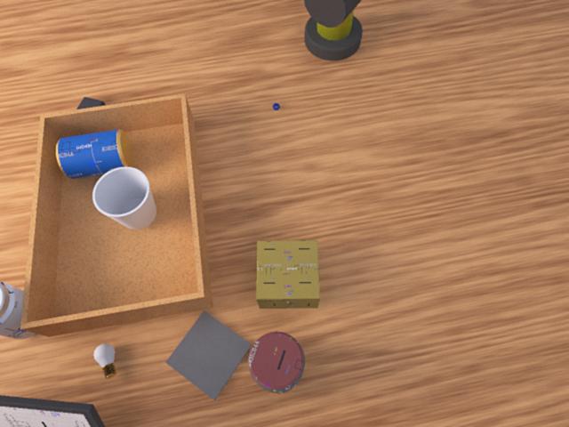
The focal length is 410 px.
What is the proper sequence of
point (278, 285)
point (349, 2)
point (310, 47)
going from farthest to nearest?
point (310, 47) > point (349, 2) > point (278, 285)

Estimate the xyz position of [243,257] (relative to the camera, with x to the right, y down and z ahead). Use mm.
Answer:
(-70, 75, 698)

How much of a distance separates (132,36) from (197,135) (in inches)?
12.58

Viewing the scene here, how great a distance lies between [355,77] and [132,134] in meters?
0.47

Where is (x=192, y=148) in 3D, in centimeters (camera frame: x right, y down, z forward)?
(-16.3, -11.6, 73.0)

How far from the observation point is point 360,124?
0.81 m

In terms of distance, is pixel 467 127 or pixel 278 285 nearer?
pixel 278 285

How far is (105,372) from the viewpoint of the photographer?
0.61 metres

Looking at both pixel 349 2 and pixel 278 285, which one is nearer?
pixel 278 285

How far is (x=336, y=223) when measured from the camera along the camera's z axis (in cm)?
72.1

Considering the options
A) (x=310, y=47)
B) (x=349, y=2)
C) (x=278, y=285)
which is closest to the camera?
(x=278, y=285)

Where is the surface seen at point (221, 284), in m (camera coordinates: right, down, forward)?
(-0.103, 0.117, 0.679)

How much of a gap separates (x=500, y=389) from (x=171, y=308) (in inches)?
19.74

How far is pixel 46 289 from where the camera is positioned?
0.65 metres

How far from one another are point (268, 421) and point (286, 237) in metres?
0.28

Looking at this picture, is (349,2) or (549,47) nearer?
(349,2)

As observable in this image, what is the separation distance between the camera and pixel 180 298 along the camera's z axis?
0.59 meters

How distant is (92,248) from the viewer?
2.317 feet

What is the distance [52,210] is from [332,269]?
489 millimetres

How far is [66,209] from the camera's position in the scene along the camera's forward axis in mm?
738

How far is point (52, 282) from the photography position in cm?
67.2

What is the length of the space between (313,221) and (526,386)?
0.41m

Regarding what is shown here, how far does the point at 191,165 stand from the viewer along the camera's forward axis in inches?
27.11
